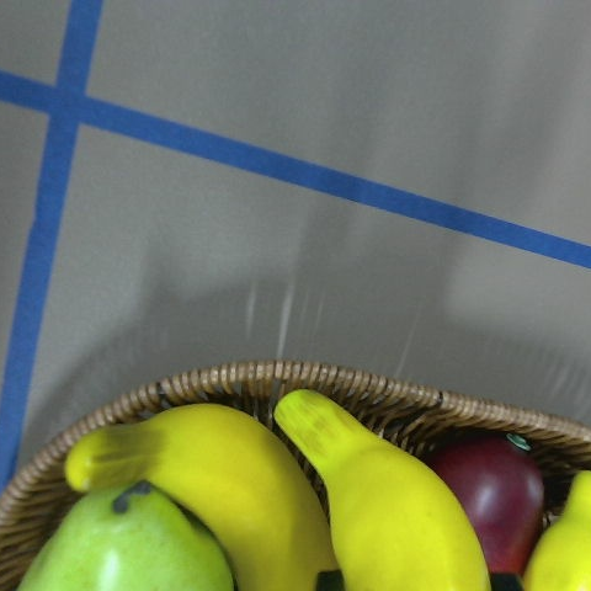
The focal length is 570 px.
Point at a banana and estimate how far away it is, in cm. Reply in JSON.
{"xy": [404, 536], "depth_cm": 14.0}
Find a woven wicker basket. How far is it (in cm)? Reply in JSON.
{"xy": [411, 415], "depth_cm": 23.9}
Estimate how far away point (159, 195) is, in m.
0.229
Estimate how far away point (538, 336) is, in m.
0.283
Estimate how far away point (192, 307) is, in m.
0.243
